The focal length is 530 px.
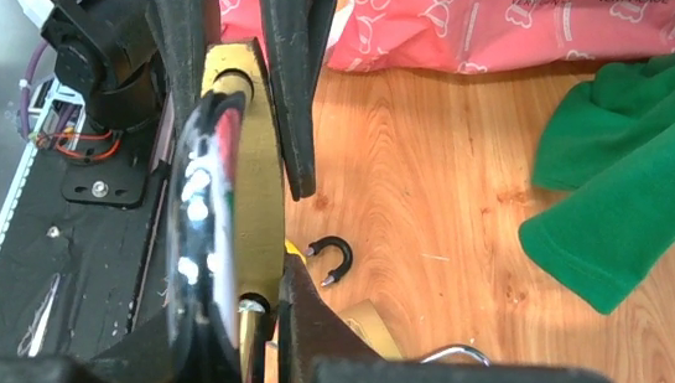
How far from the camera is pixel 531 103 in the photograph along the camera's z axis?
0.54 m

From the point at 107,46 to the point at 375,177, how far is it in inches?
9.69

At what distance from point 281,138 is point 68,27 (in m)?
0.31

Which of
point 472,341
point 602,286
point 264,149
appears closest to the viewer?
point 264,149

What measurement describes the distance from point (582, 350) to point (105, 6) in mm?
430

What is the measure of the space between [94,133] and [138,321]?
179mm

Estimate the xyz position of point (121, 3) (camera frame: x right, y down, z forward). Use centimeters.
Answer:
(-15.5, -13.5, 36.7)

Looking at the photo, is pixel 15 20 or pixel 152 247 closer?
pixel 152 247

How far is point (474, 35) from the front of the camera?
1.629ft

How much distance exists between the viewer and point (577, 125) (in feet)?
1.59

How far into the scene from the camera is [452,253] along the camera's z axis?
45.0 centimetres

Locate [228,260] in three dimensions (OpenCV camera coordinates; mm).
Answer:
(-14, 9, 67)

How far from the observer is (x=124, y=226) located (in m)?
0.43

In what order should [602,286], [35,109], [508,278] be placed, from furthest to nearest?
1. [35,109]
2. [508,278]
3. [602,286]

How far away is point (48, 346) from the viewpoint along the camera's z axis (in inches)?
14.56

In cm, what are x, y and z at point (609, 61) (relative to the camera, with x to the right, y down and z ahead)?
(27.1, -13.0, 56.5)

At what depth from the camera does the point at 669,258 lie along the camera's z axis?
0.47 meters

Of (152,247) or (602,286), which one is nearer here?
(602,286)

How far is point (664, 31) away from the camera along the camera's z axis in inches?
21.07

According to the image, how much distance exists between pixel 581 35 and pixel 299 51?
0.48m

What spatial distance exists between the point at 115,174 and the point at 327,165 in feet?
0.61

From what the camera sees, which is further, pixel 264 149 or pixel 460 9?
pixel 460 9

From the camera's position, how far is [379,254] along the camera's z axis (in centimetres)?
44.2
